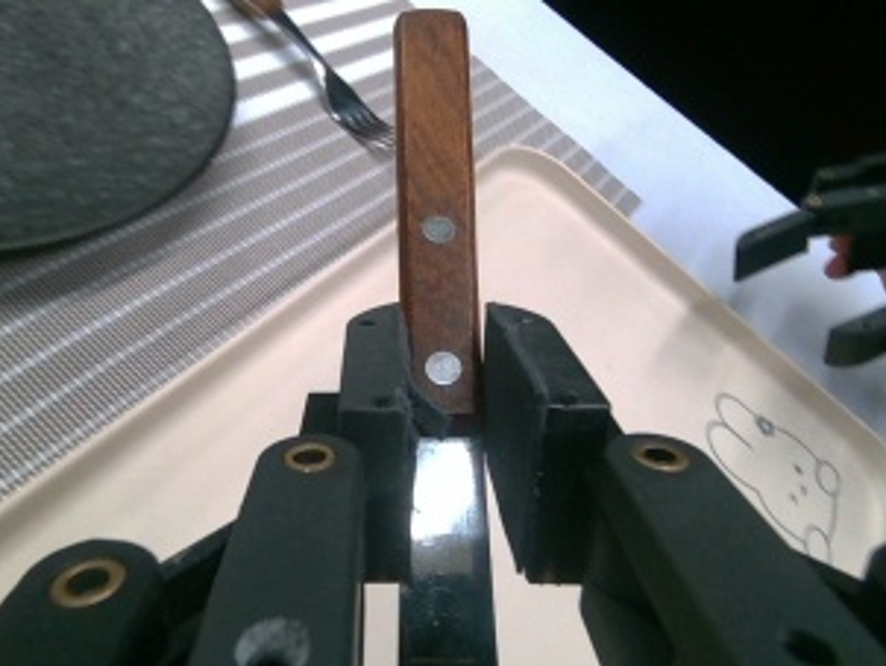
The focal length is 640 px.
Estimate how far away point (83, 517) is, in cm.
16.3
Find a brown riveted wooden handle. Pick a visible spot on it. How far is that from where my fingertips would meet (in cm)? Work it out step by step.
Where the fingertips would meet: at (435, 363), depth ~ 11.2 cm
Brown riveted wooden handle: at (432, 36), depth ~ 12.8 cm
Forward = object depth - fingertip depth = 12.8 - 11.2 = 1.6 cm
Right of the fingertips ~ 0.1 cm
Down from the fingertips ~ -6.6 cm
Distance = sqrt(forward**2 + right**2 + down**2) = sqrt(1.6**2 + 0.1**2 + (-6.6)**2) = 6.8 cm
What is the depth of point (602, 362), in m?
0.281
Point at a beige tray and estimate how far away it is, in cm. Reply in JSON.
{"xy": [696, 379], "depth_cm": 30.2}
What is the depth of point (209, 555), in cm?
6.7
